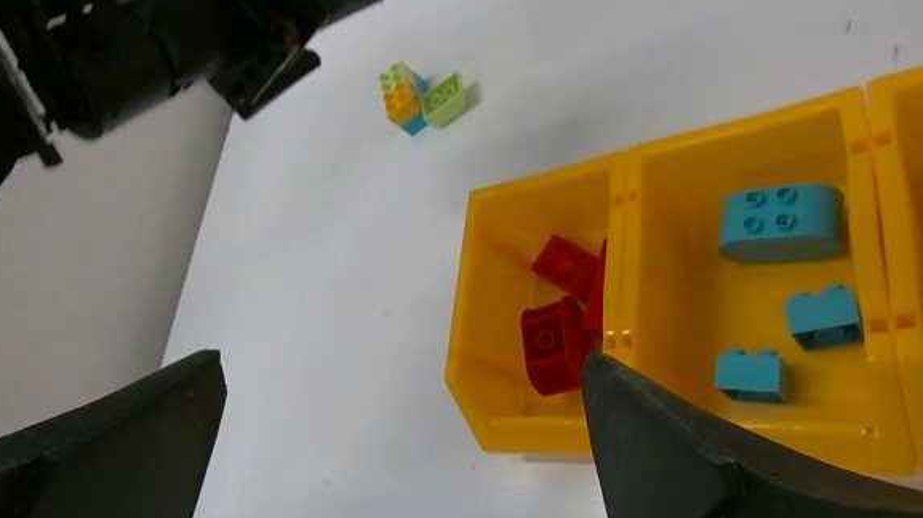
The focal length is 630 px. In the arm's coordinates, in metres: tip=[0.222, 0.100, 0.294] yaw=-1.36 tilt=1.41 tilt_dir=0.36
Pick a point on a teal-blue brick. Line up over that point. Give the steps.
Teal-blue brick: at (771, 226)
Going straight down, the gripper lands at: (765, 505)
Gap right in the picture ~ 0.048 m
Gap up in the picture ~ 0.136 m
Picture right, in the arm's axes = (cos(yaw), sin(yaw)) = (cos(-1.36), sin(-1.36)) = (0.209, -0.978)
Picture up, in the arm's axes = (-sin(yaw), cos(yaw)) = (0.978, 0.209)
Move = gap right * picture right + gap up * picture up = 0.048 * (0.209, -0.978) + 0.136 * (0.978, 0.209) = (0.143, -0.019) m
Target = tip + move = (0.222, 0.100) + (0.143, -0.019) = (0.365, 0.081) m
Distance to move = sqrt(0.143**2 + (-0.019)**2) = 0.144 m
Lined up before moving (within 0.02 m)? 0.144 >= 0.02, so no
